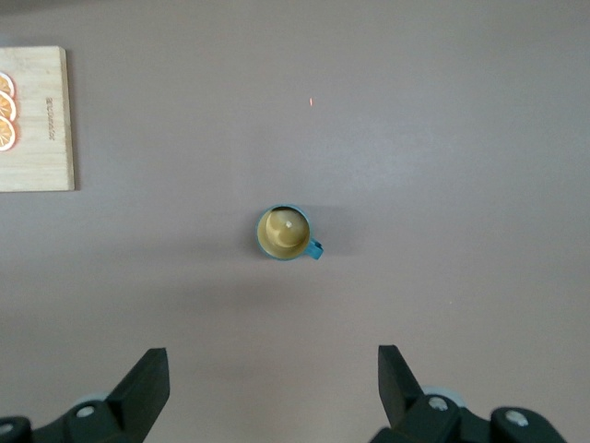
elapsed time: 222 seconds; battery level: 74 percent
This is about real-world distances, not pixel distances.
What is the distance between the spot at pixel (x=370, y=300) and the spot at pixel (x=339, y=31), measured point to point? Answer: approx. 44.9 centimetres
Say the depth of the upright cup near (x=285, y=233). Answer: approx. 59.8 centimetres
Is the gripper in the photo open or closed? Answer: It is open.
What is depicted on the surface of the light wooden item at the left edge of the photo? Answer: It is decorated with orange citrus slices.
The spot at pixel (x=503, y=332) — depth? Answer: approx. 60.7 centimetres
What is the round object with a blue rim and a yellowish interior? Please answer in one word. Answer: Mug
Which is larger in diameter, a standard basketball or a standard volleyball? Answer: A standard basketball
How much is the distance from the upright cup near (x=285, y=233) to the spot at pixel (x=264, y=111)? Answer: approx. 20.6 centimetres
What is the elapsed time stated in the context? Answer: 222 seconds
